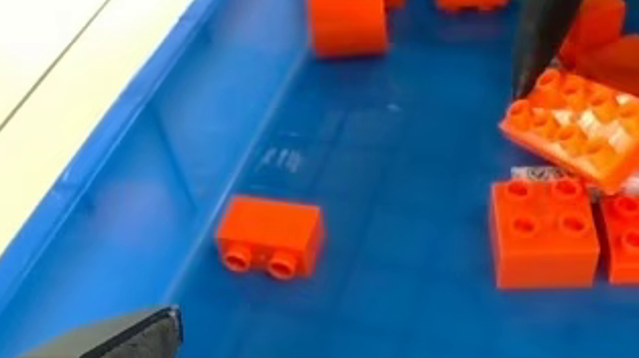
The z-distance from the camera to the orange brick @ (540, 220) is 24.4 cm.
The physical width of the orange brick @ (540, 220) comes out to 3.1 cm.
